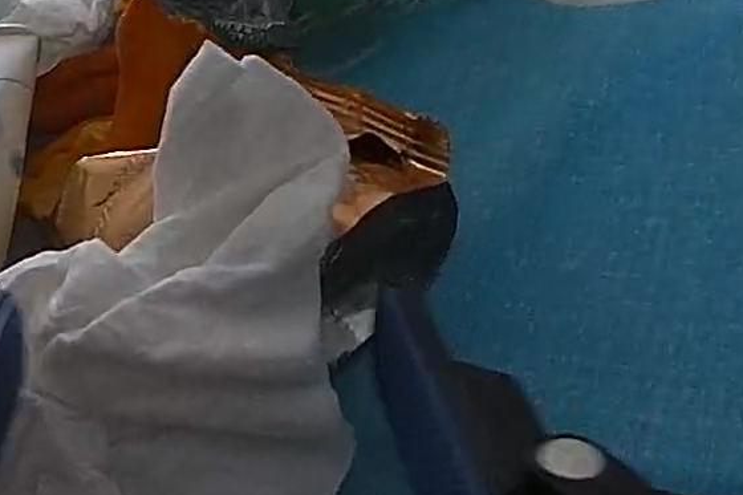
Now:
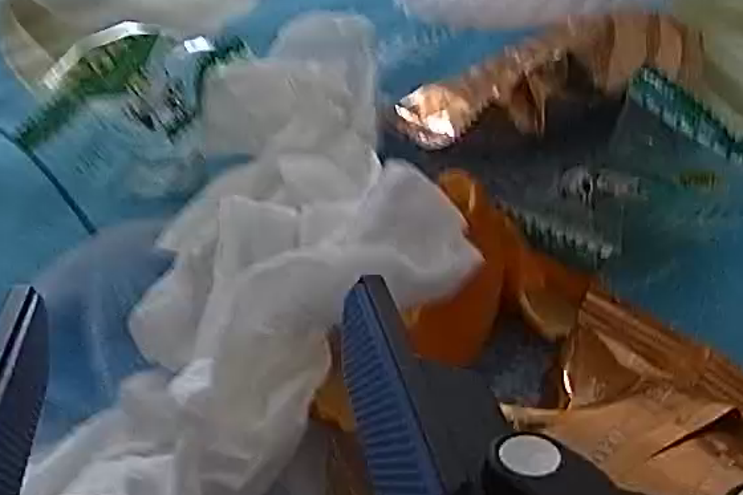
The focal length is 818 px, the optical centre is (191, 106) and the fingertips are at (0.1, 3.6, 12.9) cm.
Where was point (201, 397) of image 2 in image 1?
out of view
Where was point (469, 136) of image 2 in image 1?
out of view
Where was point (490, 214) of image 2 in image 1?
[154, 6]
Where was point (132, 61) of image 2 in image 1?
out of view
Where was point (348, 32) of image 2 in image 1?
out of view
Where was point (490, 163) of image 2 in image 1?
out of view
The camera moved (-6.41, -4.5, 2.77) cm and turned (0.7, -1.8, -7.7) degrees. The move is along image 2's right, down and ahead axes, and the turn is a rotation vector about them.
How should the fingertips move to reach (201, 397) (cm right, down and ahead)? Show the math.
Match in image 1: out of view, so can't triangulate
Depth ≈ 15.0 cm
Right of the camera ≈ 0.2 cm
Down from the camera ≈ 5.6 cm
From the fingertips = (right, down, depth) − fingertips = (0.2, 5.6, 15.0) − (0.1, 3.6, 12.9) = (0.1, 2.0, 2.1) cm
If I closed now, would that point be between the fingertips? no
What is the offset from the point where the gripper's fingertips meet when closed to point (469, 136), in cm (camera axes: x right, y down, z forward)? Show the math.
Match in image 1: out of view, so can't triangulate
Depth ≈ 20.3 cm
Right of the camera ≈ 7.2 cm
Down from the camera ≈ 0.8 cm
From the fingertips = (right, down, depth) − fingertips = (7.2, 0.8, 20.3) − (0.1, 3.6, 12.9) = (7.1, -2.8, 7.4) cm
If I closed now, would that point be between the fingertips? no
